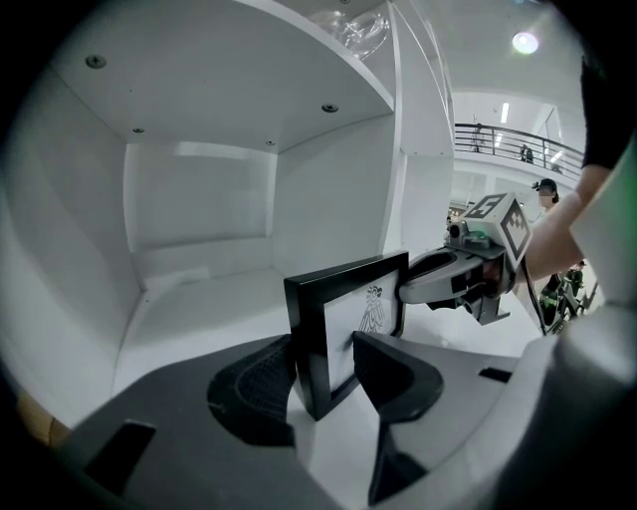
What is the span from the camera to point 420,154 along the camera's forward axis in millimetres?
589

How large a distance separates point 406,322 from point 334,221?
0.189m

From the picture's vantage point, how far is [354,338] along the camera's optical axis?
94mm

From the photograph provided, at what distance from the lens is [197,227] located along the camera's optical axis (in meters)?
0.216

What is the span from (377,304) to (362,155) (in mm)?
139

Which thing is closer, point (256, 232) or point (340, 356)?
point (340, 356)

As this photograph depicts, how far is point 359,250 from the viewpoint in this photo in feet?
0.492

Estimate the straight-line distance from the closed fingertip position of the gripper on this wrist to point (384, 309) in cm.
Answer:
5.0

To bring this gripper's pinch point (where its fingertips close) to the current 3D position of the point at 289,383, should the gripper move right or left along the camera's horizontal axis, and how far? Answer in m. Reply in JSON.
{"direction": "left", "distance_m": 0.028}

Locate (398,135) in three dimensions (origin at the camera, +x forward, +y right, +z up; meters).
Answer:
(0.107, 0.071, 0.112)

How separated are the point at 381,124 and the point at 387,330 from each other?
0.195 metres

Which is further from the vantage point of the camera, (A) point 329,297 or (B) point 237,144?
(B) point 237,144

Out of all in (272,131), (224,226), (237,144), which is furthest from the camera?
(224,226)

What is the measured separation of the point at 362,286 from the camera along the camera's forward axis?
10.3cm

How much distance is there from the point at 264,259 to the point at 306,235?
0.441 ft

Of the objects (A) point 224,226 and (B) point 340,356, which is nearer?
(B) point 340,356

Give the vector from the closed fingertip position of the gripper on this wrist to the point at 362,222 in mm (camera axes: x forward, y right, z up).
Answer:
(33, 33, 88)

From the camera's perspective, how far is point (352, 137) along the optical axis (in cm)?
13.1

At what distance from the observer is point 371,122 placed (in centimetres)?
11.2

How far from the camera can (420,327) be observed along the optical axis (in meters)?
0.196

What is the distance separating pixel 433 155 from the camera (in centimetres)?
54.7

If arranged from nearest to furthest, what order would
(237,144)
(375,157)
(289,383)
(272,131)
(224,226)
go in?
(289,383)
(375,157)
(272,131)
(237,144)
(224,226)

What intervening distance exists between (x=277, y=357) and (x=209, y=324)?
0.448ft

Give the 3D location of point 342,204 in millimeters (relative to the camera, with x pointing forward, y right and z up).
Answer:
(158, 24, 58)

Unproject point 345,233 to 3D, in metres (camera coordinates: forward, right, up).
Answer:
(0.161, 0.027, 0.027)

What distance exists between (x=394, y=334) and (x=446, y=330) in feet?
0.462

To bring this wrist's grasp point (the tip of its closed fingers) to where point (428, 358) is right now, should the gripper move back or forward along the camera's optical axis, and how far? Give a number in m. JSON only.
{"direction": "back", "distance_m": 0.061}
